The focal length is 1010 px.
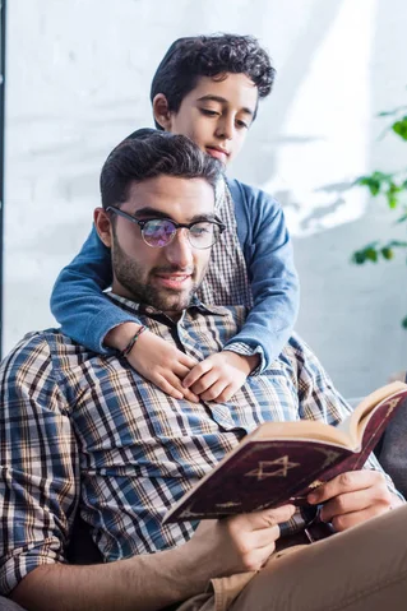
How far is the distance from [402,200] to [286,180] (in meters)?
0.65

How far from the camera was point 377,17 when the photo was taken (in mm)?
4496

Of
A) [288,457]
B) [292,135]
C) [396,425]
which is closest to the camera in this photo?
[288,457]

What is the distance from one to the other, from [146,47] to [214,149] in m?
1.92

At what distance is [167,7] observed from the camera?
4.02m

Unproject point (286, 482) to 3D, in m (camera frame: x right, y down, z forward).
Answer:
(0.10, 0.21, 1.20)

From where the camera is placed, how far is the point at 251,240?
2.16 metres

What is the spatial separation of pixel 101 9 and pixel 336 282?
1.54 meters

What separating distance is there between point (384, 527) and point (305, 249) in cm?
319

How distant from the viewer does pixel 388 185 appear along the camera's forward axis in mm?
4434

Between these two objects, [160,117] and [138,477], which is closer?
[138,477]

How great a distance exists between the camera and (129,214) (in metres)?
1.73

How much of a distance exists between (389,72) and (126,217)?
10.1 ft

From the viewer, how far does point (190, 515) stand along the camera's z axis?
3.99 feet

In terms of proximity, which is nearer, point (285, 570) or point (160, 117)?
point (285, 570)

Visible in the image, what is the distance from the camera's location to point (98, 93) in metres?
3.91

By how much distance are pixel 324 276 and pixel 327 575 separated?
10.8ft

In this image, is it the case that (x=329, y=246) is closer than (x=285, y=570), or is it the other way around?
(x=285, y=570)

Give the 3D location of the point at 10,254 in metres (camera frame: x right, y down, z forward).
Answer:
(-0.73, -0.19, 3.84)

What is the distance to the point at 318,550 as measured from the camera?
51.0 inches

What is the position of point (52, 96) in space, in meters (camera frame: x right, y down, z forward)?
(-0.56, -0.78, 3.84)

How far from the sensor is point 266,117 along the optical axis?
4274mm

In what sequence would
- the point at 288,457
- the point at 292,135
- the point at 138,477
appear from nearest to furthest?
the point at 288,457
the point at 138,477
the point at 292,135
